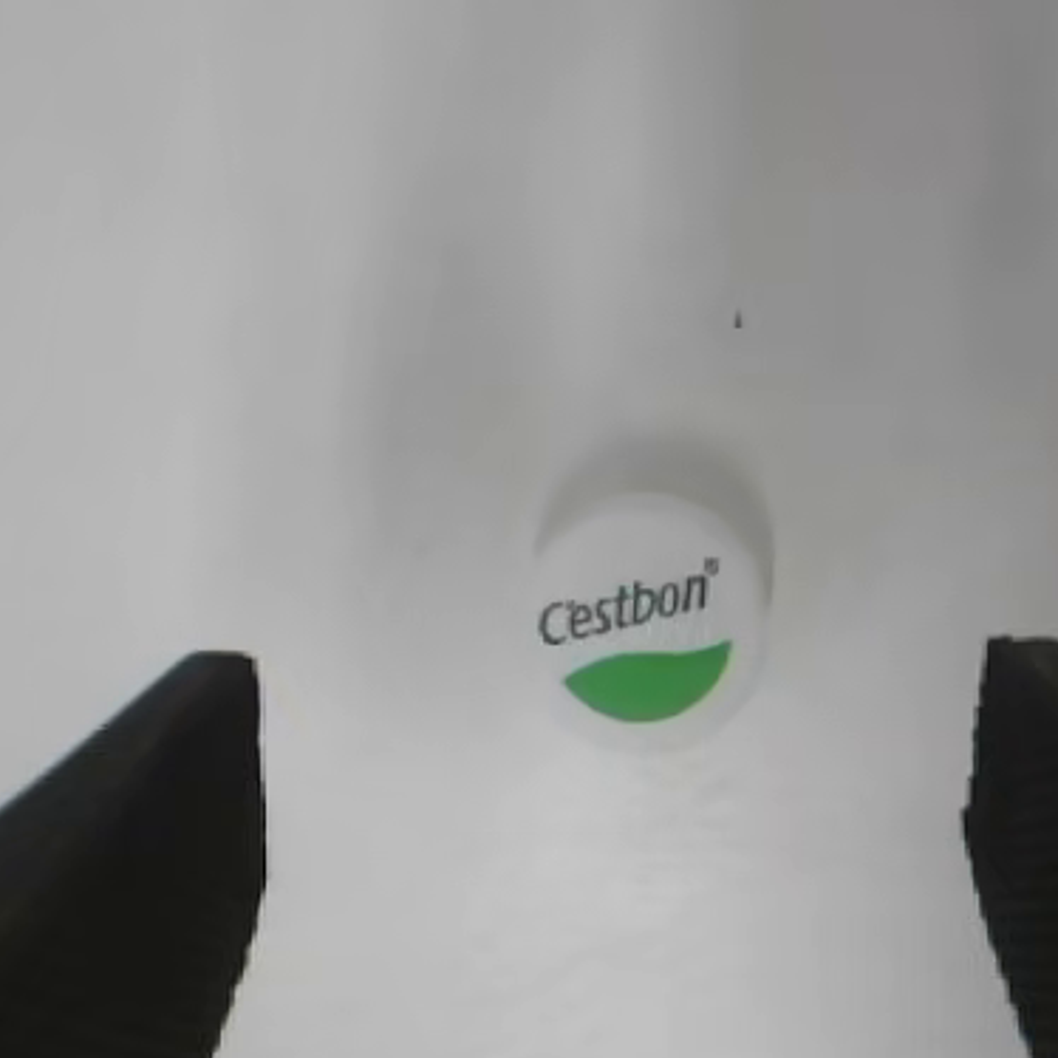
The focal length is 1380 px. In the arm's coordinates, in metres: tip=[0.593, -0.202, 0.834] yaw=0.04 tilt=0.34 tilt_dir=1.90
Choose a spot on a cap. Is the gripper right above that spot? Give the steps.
Cap: at (652, 615)
Where the gripper would land: (652, 628)
Error right in the image: about 0.000 m
Error up in the image: about 0.002 m
Image right, in the arm's axes = (cos(yaw), sin(yaw)) = (cos(0.04), sin(0.04)) = (0.999, 0.040)
Image up, in the arm's axes = (-sin(yaw), cos(yaw)) = (-0.040, 0.999)
Move = error right * image right + error up * image up = 0.000 * (0.999, 0.040) + 0.002 * (-0.040, 0.999) = (0.000, 0.002) m
Target = tip + move = (0.593, -0.202) + (0.000, 0.002) = (0.593, -0.200) m
Distance to move = sqrt(0.000^2 + 0.002^2) = 0.002 m
Lined up (within 0.02 m)? 0.002 < 0.02, so yes
